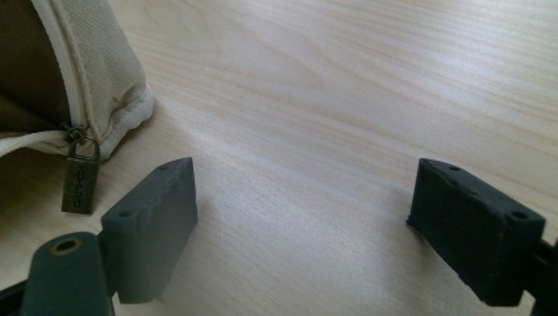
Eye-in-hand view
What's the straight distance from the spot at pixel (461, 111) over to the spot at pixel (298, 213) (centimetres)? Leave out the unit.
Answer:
8.9
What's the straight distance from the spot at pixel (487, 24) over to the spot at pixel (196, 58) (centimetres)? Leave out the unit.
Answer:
15.8
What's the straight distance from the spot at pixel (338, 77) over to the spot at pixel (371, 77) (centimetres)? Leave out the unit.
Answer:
1.6
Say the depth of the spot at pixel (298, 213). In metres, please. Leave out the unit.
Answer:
0.108
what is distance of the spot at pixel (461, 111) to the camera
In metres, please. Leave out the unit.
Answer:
0.129
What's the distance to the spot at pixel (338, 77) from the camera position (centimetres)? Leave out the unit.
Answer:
13.9
